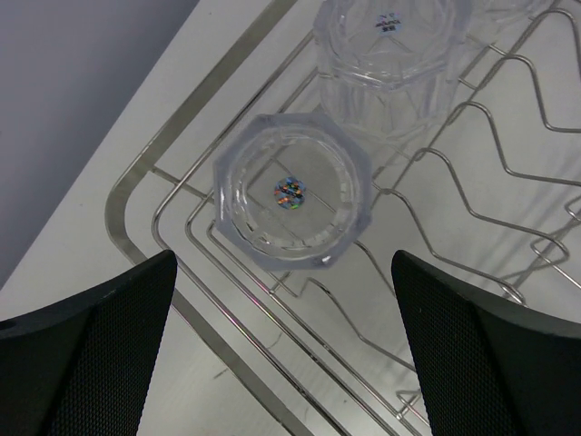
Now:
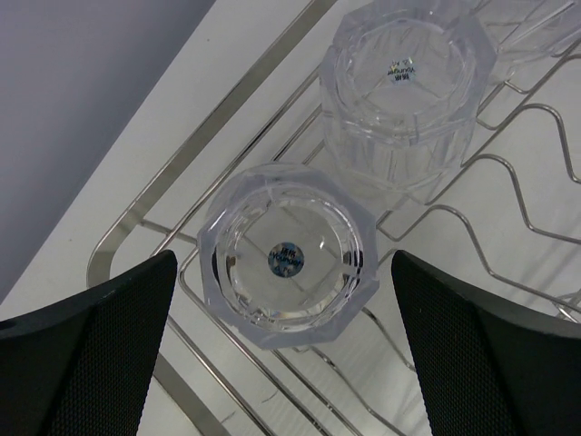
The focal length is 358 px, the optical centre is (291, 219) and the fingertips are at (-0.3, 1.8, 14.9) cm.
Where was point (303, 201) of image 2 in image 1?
[307, 141]
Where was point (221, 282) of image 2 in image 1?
[232, 213]
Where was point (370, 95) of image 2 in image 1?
[360, 45]
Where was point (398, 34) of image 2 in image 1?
out of view
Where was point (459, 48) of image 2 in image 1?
[440, 1]
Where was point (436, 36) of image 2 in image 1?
out of view
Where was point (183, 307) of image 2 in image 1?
[196, 255]
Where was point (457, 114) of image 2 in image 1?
[438, 59]
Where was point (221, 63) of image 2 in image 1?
[221, 28]
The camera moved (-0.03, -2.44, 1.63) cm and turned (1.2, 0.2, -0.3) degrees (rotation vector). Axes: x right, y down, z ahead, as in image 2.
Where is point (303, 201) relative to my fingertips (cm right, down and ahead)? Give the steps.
Match in image 1: (307, 141)
Lens distortion: small
With the camera's turn undone = (307, 141) rotated by (-1.2, -0.2, 0.3) degrees = (306, 149)
Parallax in y = 149 − 201 = -52 px
Pixels from centre = 149 − 219 = -70 px
Depth = (focal length × move down − pixels from centre × move ahead) / parallax = (358 × (-2.44) − (-70) × 1.63) / (-52) = (-873.52 − (-114.1)) / (-52) = -759.42 / (-52) = 14.6 cm
Right of the camera = (x − centre x) × depth / focal length = (303 − 291) × 14.6 / 358 = 0.5 cm
Down from the camera = (y − centre y) × depth / focal length = (201 − 219) × 14.6 / 358 = -0.7 cm
From the fingertips = (right, down, depth) − fingertips = (0.5, -0.7, 14.6) − (-0.3, 1.8, 14.9) = (0.8, -2.5, -0.3) cm
Between the fingers? no
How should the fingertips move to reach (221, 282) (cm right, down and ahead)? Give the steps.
Match in image 1: (232, 213)
Lens distortion: small
With the camera's turn undone = (232, 213) rotated by (-1.2, -0.2, 0.3) degrees = (231, 220)
Parallax in y = 220 − 282 = -62 px
Pixels from centre = 220 − 219 = 1 px
Depth = (focal length × move down − pixels from centre × move ahead) / parallax = (358 × (-2.44) − 1 × 1.63) / (-62) = (-873.52 − 1.63) / (-62) = -875.15 / (-62) = 14.1 cm
Right of the camera = (x − centre x) × depth / focal length = (221 − 291) × 14.1 / 358 = -2.8 cm
Down from the camera = (y − centre y) × depth / focal length = (282 − 219) × 14.1 / 358 = 2.5 cm
From the fingertips = (right, down, depth) − fingertips = (-2.8, 2.5, 14.1) − (-0.3, 1.8, 14.9) = (-2.5, 0.7, -0.8) cm
Between the fingers? maybe
